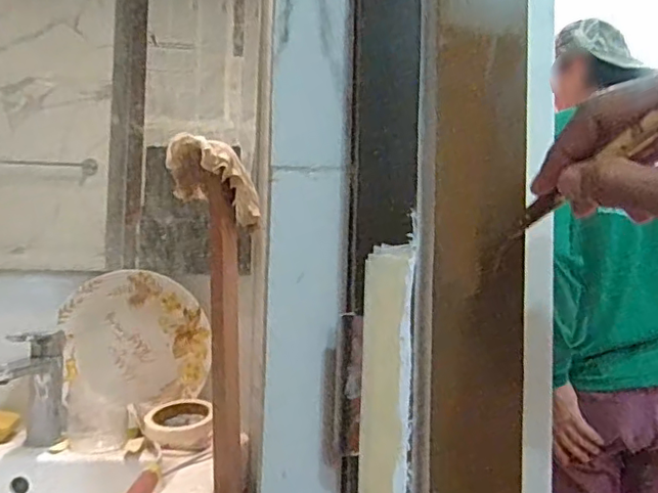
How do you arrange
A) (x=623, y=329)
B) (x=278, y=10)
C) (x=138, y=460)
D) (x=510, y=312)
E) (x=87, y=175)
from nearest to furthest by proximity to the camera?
(x=510, y=312), (x=278, y=10), (x=138, y=460), (x=623, y=329), (x=87, y=175)

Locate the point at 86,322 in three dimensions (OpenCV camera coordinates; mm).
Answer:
(-369, 117, 938)

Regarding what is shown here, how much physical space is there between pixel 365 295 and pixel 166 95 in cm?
204.8

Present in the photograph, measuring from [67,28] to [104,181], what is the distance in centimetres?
59.8

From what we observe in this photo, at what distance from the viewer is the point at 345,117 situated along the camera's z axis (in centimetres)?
38.7

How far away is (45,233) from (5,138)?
36.6cm

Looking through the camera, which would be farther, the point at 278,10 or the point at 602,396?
the point at 602,396

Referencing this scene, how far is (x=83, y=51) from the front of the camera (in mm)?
2322

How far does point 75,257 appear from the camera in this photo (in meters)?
2.31

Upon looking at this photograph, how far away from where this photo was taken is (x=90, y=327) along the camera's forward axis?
938 millimetres

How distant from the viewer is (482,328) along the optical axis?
355 millimetres

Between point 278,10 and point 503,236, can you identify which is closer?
point 503,236

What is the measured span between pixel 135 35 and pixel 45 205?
731 millimetres

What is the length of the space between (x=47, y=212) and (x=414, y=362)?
2234 mm

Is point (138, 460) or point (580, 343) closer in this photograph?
point (138, 460)

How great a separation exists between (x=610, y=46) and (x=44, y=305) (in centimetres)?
122.7

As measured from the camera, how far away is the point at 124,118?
2353 mm

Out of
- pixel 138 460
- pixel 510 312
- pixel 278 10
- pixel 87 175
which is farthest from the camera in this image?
pixel 87 175

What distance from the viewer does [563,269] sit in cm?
106.5

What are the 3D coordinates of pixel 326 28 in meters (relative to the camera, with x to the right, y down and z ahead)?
(-0.001, -0.143, 0.391)

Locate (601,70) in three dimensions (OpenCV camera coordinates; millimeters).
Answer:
(583, -378, 1235)

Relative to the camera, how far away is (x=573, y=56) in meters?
1.26

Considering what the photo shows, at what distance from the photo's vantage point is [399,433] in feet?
1.18
